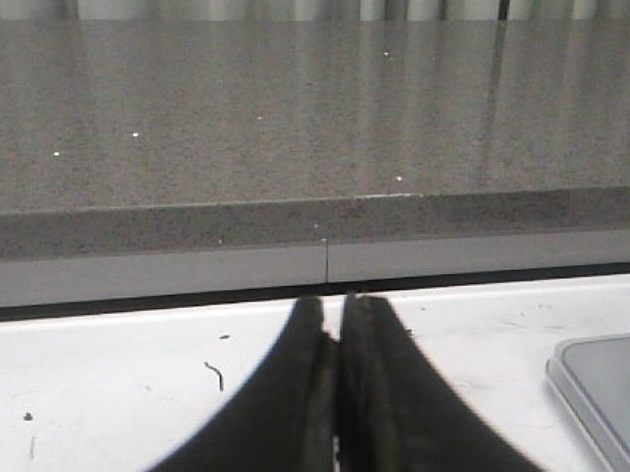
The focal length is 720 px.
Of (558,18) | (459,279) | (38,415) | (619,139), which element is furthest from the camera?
(558,18)

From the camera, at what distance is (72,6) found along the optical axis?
3.679 ft

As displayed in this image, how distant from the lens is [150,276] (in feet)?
1.958

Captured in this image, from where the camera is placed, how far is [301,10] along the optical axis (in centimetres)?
112.6

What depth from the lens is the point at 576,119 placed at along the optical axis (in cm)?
74.5

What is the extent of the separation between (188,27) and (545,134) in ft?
1.957

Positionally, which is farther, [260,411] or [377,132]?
[377,132]

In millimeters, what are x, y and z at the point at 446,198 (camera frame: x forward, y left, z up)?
(590, -109, 31)

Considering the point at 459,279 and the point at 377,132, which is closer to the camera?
the point at 459,279

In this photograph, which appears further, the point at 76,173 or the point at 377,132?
the point at 377,132

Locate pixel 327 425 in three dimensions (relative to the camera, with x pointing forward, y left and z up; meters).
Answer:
(0.087, -0.002, -0.022)

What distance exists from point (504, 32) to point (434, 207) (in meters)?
0.599

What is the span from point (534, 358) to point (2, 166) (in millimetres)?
463

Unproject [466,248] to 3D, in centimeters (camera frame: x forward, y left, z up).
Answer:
(62.6, -13.3, -1.1)

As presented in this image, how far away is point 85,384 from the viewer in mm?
527

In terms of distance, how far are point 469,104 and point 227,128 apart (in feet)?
0.886

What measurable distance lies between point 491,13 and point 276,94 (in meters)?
0.539

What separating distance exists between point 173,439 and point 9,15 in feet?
2.741

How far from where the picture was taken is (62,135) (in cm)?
68.6

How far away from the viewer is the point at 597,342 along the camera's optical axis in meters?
0.510

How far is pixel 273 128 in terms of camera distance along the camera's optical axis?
2.329 ft

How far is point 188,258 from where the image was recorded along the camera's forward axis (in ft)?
1.942

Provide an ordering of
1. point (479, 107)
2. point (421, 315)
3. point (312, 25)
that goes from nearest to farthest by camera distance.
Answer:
point (421, 315) < point (479, 107) < point (312, 25)
